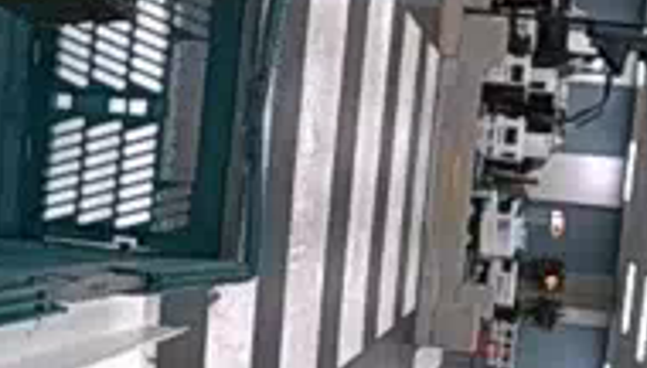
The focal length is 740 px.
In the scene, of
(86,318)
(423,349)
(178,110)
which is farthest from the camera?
(423,349)

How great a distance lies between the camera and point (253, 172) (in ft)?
1.525

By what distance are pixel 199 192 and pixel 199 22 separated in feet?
0.382

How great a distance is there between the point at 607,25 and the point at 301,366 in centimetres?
417.4

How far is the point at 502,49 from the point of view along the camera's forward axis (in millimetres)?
6527

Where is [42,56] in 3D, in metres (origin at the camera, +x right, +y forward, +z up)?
(-0.179, 0.512, 0.081)

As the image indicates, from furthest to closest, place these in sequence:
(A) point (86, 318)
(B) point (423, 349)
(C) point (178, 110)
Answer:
1. (B) point (423, 349)
2. (A) point (86, 318)
3. (C) point (178, 110)

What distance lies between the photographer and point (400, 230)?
213.25 inches

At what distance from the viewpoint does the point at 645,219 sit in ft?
36.080

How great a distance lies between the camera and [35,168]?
507 mm

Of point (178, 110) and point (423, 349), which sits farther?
point (423, 349)

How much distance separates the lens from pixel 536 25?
357.25 inches

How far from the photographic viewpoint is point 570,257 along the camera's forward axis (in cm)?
1394.4

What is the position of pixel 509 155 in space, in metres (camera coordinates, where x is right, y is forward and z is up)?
(2.343, 9.116, 0.360)

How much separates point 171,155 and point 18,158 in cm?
10.0

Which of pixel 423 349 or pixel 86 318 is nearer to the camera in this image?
pixel 86 318

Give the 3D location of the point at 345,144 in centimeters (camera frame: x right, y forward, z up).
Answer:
(12.9, 387.3, 19.7)

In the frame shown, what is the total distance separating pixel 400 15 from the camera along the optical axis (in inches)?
188.10

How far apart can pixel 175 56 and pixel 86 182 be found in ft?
0.332

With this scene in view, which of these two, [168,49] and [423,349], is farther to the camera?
[423,349]

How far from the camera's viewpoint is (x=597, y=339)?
45.334 ft

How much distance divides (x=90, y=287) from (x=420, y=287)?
20.976 feet

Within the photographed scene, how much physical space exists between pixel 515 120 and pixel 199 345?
23.318ft
